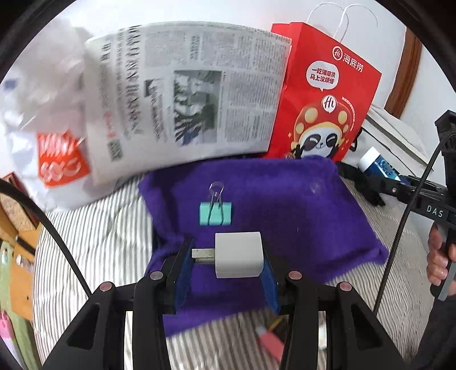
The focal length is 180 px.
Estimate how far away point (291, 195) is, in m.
0.28
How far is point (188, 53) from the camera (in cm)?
15.2
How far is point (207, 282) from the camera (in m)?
0.18
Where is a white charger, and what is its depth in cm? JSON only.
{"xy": [238, 255], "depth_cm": 9.5}
